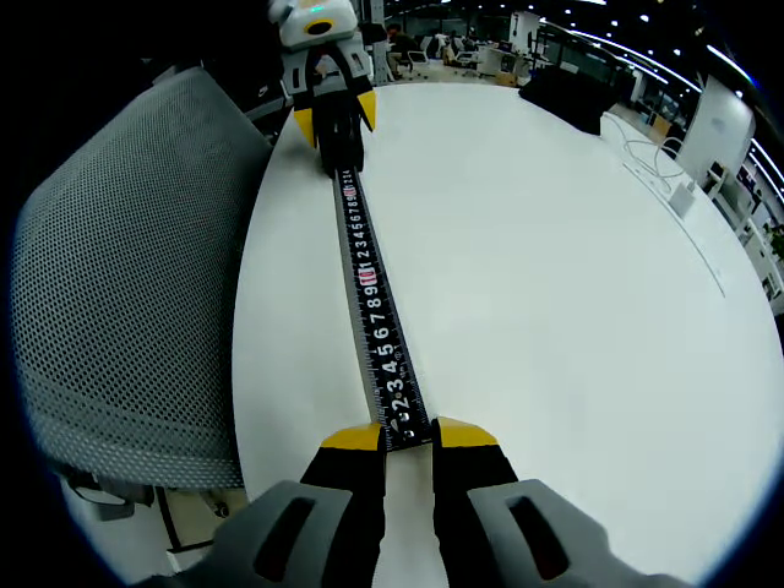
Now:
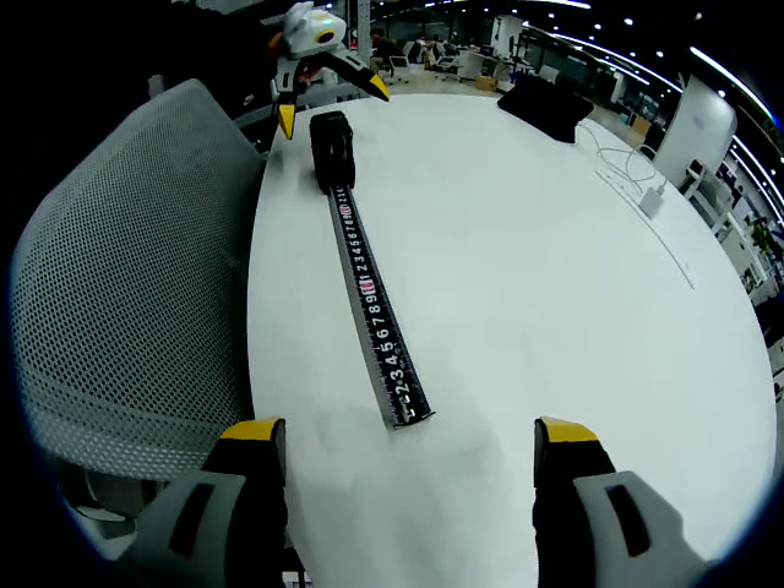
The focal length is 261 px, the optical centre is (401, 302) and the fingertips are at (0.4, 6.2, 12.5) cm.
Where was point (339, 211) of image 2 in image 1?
[343, 192]
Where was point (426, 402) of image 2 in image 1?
[428, 424]
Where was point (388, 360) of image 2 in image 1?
[386, 367]
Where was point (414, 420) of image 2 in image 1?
[412, 443]
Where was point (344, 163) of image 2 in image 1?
[352, 144]
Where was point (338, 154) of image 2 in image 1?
[344, 133]
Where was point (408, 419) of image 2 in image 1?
[405, 441]
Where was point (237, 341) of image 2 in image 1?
[227, 339]
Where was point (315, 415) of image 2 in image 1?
[298, 432]
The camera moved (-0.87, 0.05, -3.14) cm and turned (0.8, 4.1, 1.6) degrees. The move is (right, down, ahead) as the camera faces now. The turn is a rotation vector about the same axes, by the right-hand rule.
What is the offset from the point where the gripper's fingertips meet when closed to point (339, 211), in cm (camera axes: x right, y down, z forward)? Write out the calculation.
Same point in image 1: (343, 192)
Lens distortion: small
With the camera's turn undone = (343, 192) rotated by (-0.8, -4.1, -1.6) degrees = (320, 196)
Disparity in x = 320 - 339 = -19 px
Pixels from centre = 320 - 401 = -81 px
Depth = (focal length · move right - pixels from centre · move ahead) / disparity = (261 · (-0.87) - (-81) · (-3.14)) / (-19) = (-227.07 - 254.34) / (-19) = -481.41 / (-19) = 25.3 cm
Right of the camera ≈ -6.3 cm
Down from the camera ≈ -9.4 cm
Offset = (right, down, depth) - fingertips = (-6.3, -9.4, 25.3) - (0.4, 6.2, 12.5) = (-6.7, -15.6, 12.8) cm
Between the fingers? no
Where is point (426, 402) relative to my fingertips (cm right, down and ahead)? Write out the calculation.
Same point in image 1: (428, 424)
Lens distortion: too large to triangulate
Depth by eye ≈ 15.2 cm
Right of the camera ≈ 1.6 cm
Down from the camera ≈ 6.2 cm
Offset = (right, down, depth) - fingertips = (1.6, 6.2, 15.2) - (0.4, 6.2, 12.5) = (1.2, 0.0, 2.7) cm
Between the fingers? no
